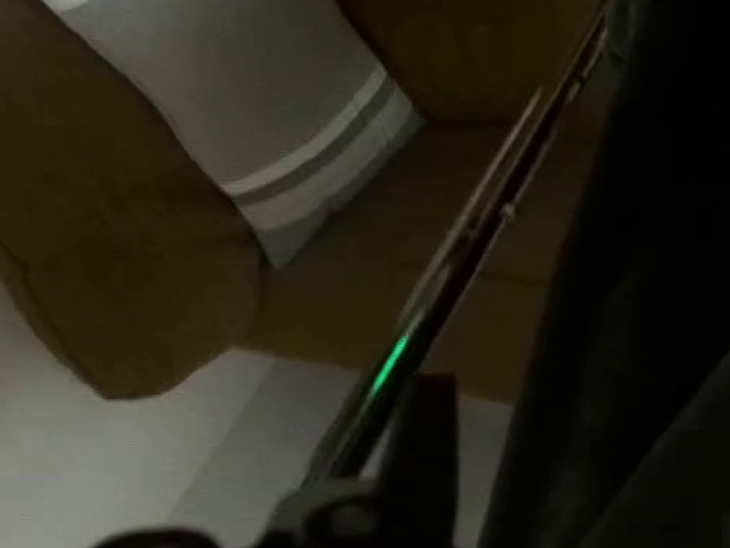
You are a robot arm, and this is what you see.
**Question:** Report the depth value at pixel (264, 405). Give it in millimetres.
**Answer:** about 2091 millimetres

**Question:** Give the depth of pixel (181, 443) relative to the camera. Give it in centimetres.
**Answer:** about 194.5 centimetres

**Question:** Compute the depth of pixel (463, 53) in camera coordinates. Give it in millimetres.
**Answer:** about 1399 millimetres

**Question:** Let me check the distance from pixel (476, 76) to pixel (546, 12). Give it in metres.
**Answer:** about 0.169 metres

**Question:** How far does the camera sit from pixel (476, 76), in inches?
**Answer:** about 56.0 inches

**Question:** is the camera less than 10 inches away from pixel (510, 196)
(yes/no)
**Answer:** no

